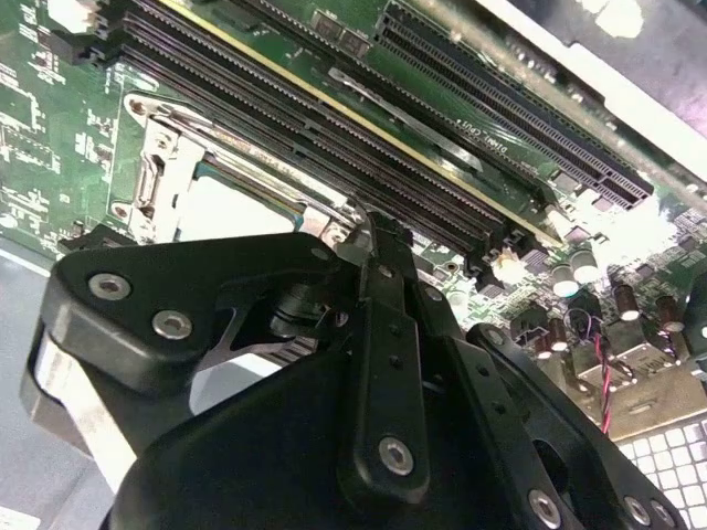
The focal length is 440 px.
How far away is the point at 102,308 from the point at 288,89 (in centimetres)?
9.0

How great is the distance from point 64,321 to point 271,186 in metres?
0.100

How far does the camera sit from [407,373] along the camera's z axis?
0.080 m

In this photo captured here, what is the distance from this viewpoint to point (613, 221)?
14.3 centimetres

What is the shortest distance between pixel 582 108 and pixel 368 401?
51 millimetres

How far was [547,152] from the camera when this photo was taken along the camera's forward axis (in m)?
0.121

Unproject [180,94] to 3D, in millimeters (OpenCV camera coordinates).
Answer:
(-55, -55, 141)

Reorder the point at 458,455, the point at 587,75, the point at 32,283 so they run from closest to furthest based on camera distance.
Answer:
the point at 587,75 → the point at 458,455 → the point at 32,283

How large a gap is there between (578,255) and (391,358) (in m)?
0.103

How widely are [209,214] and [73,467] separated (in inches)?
4.82

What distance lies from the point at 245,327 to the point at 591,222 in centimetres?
11.6

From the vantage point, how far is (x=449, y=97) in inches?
4.97

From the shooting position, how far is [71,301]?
64 millimetres

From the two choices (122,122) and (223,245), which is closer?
(223,245)

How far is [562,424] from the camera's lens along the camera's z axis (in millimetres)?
94

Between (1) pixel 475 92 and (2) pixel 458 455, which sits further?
(1) pixel 475 92

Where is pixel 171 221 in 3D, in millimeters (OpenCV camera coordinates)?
(-72, -17, 176)

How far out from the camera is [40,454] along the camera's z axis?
179mm

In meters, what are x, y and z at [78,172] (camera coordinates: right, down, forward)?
(-0.111, -0.037, 0.177)

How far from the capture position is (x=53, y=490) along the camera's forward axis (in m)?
0.175

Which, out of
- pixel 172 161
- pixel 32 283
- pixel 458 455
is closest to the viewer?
pixel 458 455

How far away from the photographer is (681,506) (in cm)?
13.9
